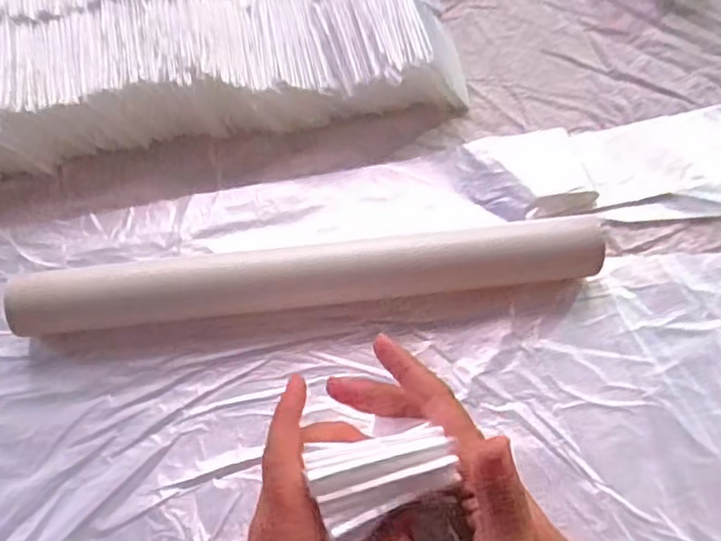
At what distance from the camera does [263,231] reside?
0.44 metres

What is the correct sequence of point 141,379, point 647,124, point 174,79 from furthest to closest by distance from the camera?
point 647,124 → point 174,79 → point 141,379

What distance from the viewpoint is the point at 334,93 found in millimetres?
459

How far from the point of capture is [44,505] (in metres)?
0.35

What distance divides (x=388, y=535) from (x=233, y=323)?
0.17 m

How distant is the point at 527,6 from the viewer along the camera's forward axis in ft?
1.85

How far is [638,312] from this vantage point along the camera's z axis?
0.41 metres

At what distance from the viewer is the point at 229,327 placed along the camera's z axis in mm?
403

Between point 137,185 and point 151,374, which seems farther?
point 137,185

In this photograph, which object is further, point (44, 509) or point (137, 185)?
point (137, 185)

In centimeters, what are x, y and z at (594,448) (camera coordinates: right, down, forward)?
(13.2, 10.1, 37.7)

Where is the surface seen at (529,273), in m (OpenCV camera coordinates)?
(0.105, 0.002, 0.413)

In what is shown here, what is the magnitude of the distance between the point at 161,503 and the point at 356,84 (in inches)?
11.94

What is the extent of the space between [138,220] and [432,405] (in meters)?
0.25

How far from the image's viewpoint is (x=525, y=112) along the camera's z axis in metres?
0.50

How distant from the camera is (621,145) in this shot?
47.2 cm

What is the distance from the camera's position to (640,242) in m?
0.45

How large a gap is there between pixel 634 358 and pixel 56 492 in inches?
13.64

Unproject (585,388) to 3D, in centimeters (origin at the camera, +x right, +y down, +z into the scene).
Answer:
(13.3, 7.0, 39.4)

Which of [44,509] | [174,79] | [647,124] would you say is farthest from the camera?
[647,124]

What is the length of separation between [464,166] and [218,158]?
0.585 ft

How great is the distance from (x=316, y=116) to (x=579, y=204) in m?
0.19

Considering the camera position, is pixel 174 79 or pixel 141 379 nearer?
pixel 141 379
